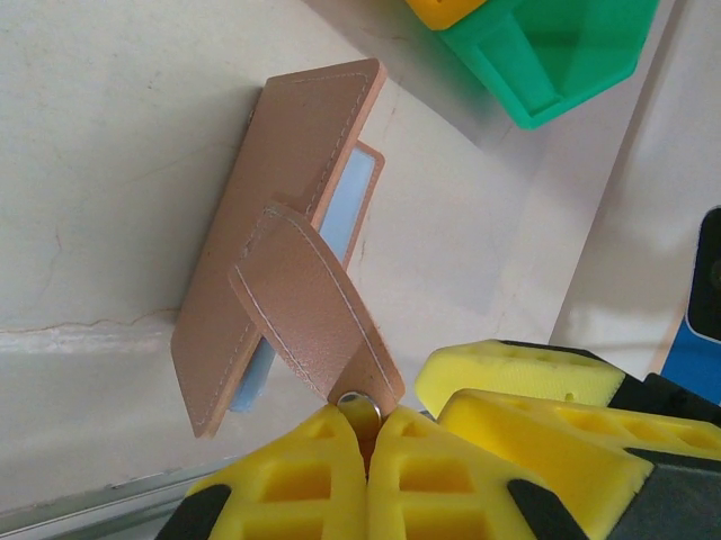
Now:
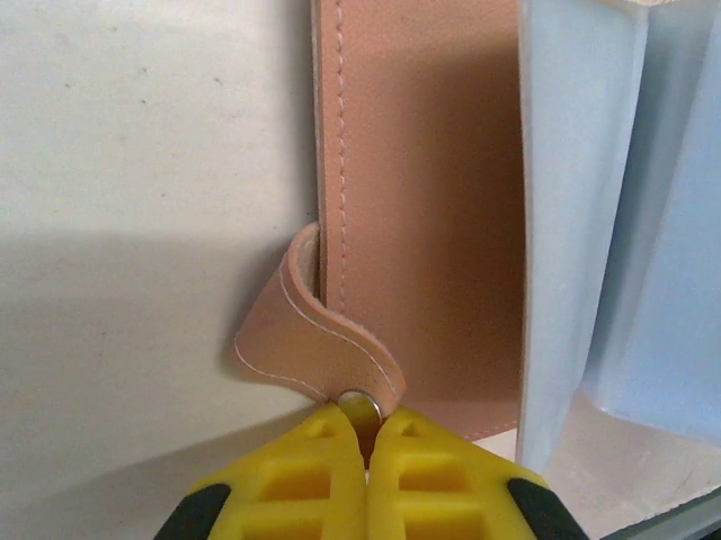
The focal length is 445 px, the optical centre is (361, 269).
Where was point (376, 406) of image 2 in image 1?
moved
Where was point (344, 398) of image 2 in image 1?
moved
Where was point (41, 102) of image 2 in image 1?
out of view
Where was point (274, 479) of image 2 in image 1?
on the gripper
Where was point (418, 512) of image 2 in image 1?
on the gripper
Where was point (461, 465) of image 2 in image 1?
on the gripper
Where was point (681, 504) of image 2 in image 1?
hidden
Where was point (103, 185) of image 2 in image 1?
out of view
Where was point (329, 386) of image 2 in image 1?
moved
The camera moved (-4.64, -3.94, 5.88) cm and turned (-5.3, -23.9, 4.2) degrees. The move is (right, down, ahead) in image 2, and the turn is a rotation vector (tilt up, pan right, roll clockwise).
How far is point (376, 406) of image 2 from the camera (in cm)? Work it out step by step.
Same point in image 1: it moved, so can't triangulate
Depth ≈ 8.8 cm
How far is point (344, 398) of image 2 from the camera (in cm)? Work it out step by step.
Same point in image 1: it moved, so can't triangulate
Depth ≈ 8.6 cm
